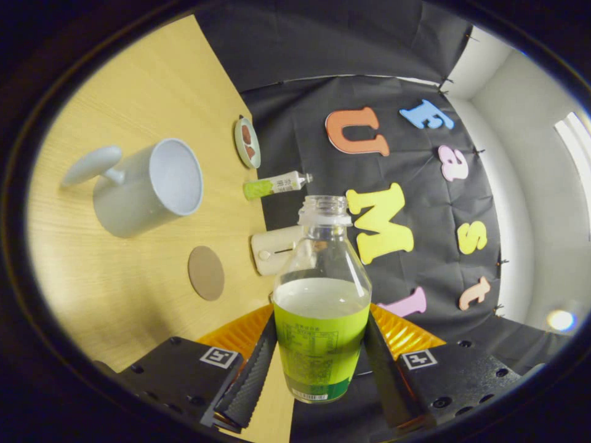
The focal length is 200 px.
the green label at (322,346) observed depth (mm): 93
spatial distance the point at (436,267) to the point at (183,111) (mm): 1154
further back: the white box at (275,249) or the round brown coaster at (206,272): white box
lens-to-point at (265,264) distance (mm): 544
the point at (311,118) camera depth (mm): 836
the point at (327,173) z distance from camera (mm): 821
